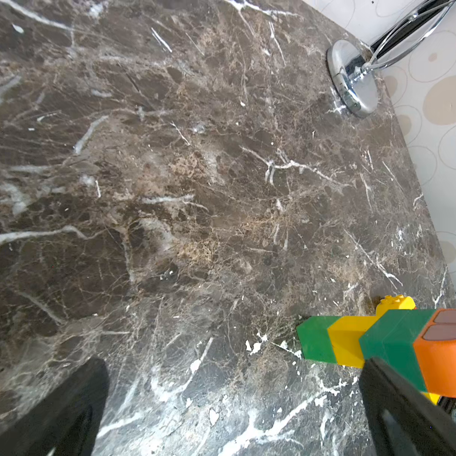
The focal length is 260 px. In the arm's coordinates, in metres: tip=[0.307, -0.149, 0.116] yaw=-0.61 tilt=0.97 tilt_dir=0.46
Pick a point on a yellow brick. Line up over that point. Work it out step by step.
Yellow brick: pixel (348, 328)
Where the gripper would land: (142, 350)
Offset right in the picture ≈ 0.159 m
Offset up in the picture ≈ 0.012 m
Picture right, in the arm's axes = (cos(yaw), sin(yaw)) = (cos(-0.61), sin(-0.61)) = (0.820, -0.573)
Picture up, in the arm's axes = (-sin(yaw), cos(yaw)) = (0.573, 0.820)
Move = offset right × picture right + offset up × picture up = 0.159 × (0.820, -0.573) + 0.012 × (0.573, 0.820) = (0.137, -0.081) m
New position = tip + move = (0.307, -0.149) + (0.137, -0.081) = (0.444, -0.230) m
Distance to move = √(0.137² + (-0.081)²) = 0.159 m
Lined up already (within 0.02 m)? 0.159 ≥ 0.02, so no
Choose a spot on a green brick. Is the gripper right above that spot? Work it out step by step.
Green brick: pixel (313, 334)
Where the gripper would land: (142, 350)
Offset right in the picture ≈ 0.159 m
Offset up in the picture ≈ 0.006 m
Picture right, in the arm's axes = (cos(yaw), sin(yaw)) = (cos(-0.61), sin(-0.61)) = (0.820, -0.573)
Picture up, in the arm's axes = (-sin(yaw), cos(yaw)) = (0.573, 0.820)
Move = offset right × picture right + offset up × picture up = 0.159 × (0.820, -0.573) + 0.006 × (0.573, 0.820) = (0.134, -0.086) m
New position = tip + move = (0.307, -0.149) + (0.134, -0.086) = (0.441, -0.235) m
Distance to move = √(0.134² + (-0.086)²) = 0.159 m
Lined up (within 0.02 m)? 0.159 ≥ 0.02, so no
